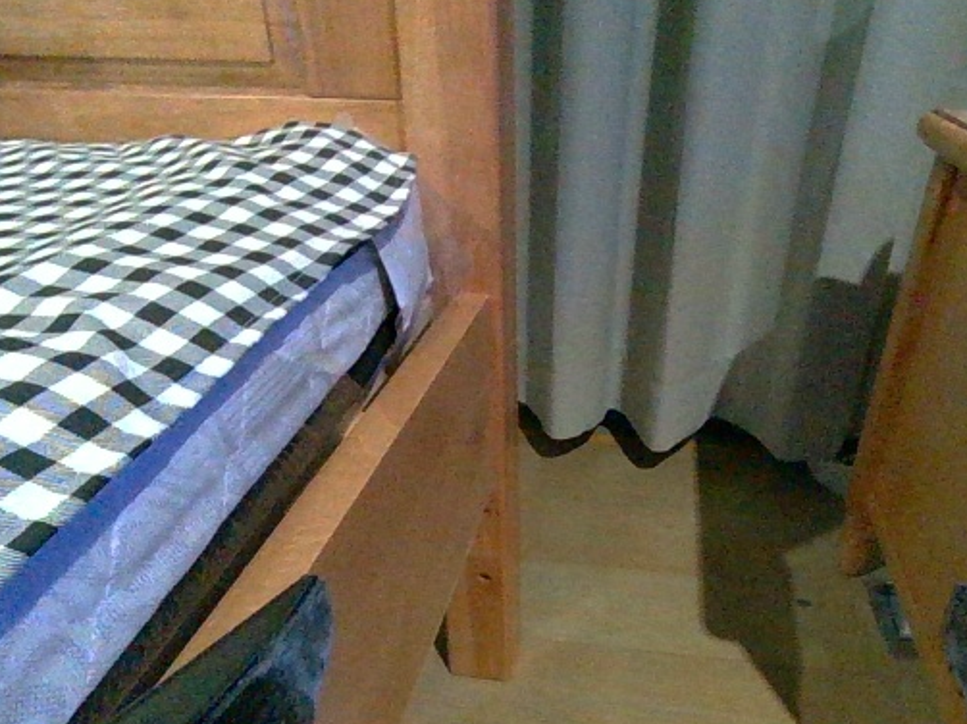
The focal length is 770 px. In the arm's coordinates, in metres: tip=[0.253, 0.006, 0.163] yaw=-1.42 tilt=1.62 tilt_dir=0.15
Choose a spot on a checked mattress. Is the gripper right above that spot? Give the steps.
Checked mattress: at (126, 303)
Going straight down, the gripper lands: below the image
Error right in the image ≈ -0.157 m
Error up in the image ≈ 0.171 m
Image right, in the arm's axes = (cos(yaw), sin(yaw)) = (cos(-1.42), sin(-1.42)) = (0.150, -0.989)
Image up, in the arm's axes = (-sin(yaw), cos(yaw)) = (0.989, 0.150)
Move = error right · image right + error up · image up = -0.157 · (0.150, -0.989) + 0.171 · (0.989, 0.150) = (0.146, 0.181) m
New position = tip + move = (0.253, 0.006) + (0.146, 0.181) = (0.399, 0.187) m
Distance to move = √(0.146² + 0.181²) = 0.233 m
Lined up (within 0.02 m)? 0.233 ≥ 0.02, so no
